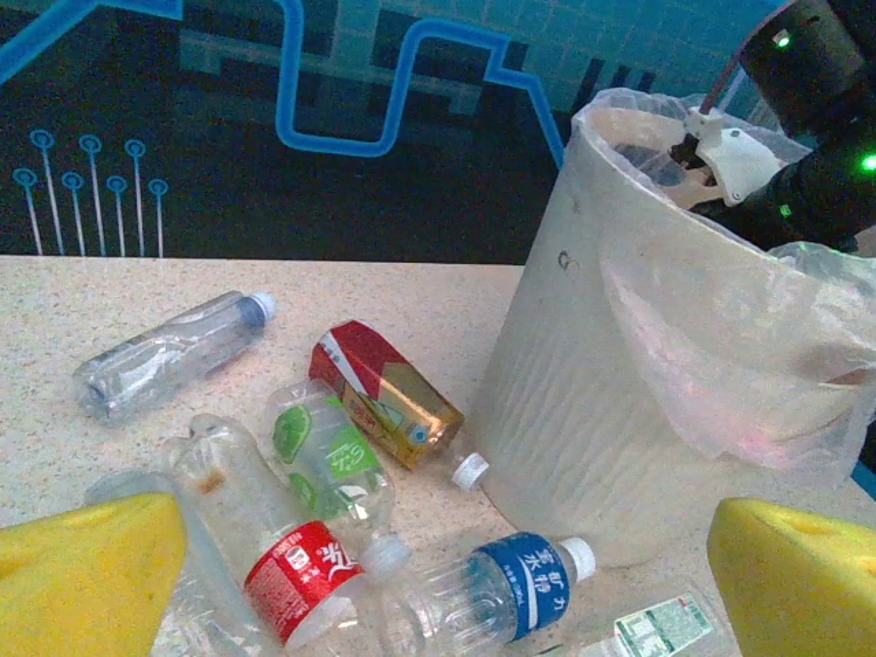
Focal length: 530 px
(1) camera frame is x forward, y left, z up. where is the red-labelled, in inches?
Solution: 12.4, 3.0, -5.8
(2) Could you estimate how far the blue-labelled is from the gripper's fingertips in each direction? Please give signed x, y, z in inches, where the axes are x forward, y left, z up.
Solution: 10.0, -2.3, -5.2
